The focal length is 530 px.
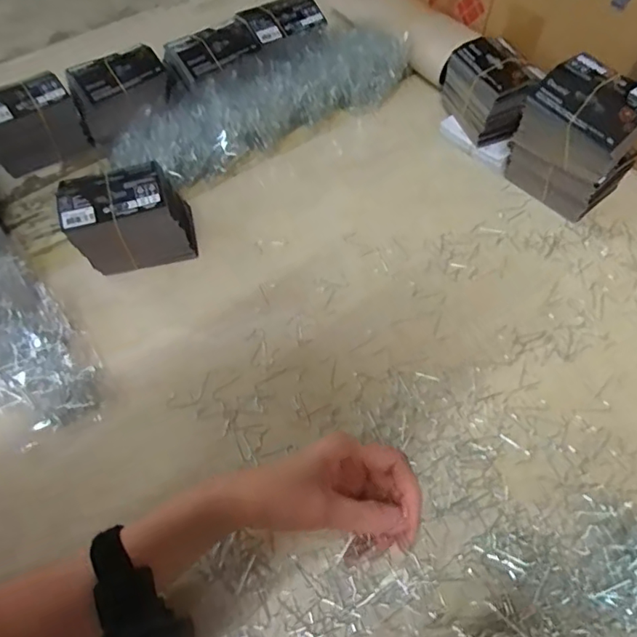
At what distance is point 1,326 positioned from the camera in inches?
18.94

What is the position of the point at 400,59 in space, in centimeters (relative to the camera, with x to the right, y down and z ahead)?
(10.3, -32.7, 67.2)

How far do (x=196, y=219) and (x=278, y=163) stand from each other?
5.07 inches

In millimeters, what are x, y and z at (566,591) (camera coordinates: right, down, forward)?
(182, 201, 391)

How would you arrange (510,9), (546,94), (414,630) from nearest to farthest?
(414,630) < (546,94) < (510,9)

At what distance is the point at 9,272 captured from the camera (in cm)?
51.5

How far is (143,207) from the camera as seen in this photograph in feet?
1.678

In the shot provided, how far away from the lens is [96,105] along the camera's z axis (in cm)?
61.7

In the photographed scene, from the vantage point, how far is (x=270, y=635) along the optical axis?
0.381 m

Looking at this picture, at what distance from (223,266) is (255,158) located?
15.9 centimetres

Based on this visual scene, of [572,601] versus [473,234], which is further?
[473,234]

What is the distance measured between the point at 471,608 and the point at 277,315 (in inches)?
11.60

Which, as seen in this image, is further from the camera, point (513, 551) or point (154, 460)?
point (154, 460)

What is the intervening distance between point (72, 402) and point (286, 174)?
350 millimetres

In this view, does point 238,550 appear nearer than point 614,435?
Yes

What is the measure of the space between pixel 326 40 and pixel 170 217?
32.8cm

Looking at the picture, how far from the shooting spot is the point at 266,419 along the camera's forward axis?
46.4 centimetres

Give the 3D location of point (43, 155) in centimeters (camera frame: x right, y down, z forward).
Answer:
(-31.7, -18.8, 61.3)

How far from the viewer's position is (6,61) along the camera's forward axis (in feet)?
2.418

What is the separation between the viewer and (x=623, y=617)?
1.234 feet

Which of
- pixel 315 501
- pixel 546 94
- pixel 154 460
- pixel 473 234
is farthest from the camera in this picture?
pixel 473 234

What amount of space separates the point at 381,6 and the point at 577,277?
45.2 centimetres

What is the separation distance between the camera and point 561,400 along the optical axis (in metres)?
0.475
